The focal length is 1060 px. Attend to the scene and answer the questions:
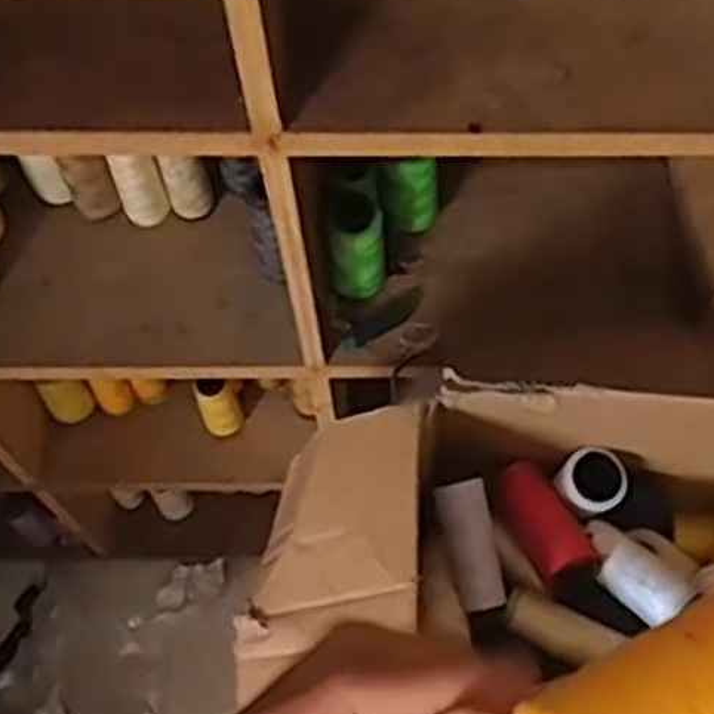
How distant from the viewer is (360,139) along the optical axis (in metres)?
0.633

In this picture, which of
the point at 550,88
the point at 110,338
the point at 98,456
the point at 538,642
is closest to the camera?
the point at 550,88

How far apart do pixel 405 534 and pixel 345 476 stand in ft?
0.214

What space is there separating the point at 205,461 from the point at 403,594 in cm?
59.0

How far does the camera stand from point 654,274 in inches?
36.36

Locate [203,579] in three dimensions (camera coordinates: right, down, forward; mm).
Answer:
(-207, 303, 1453)

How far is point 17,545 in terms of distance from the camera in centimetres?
143.5

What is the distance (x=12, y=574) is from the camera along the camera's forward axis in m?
1.462

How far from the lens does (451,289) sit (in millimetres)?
915

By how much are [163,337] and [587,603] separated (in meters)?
0.424

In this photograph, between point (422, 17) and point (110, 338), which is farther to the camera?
point (110, 338)

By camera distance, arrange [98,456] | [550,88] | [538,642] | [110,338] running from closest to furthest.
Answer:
1. [550,88]
2. [538,642]
3. [110,338]
4. [98,456]

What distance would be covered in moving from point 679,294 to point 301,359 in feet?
1.100

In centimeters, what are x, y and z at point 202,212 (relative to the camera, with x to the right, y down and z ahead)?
(-13.9, -13.0, 96.5)

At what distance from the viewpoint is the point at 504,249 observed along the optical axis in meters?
0.926

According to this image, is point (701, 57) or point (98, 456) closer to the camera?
point (701, 57)

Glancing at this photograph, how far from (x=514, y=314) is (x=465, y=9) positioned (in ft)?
1.020

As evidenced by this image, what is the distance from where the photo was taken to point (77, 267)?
0.968m

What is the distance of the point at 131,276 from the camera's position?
96.3cm

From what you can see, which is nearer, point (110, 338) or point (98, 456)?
point (110, 338)

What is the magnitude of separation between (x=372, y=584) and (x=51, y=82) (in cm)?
37.6

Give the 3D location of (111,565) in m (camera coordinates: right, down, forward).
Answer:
(-0.331, 0.282, 1.458)

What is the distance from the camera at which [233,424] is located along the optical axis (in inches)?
46.37
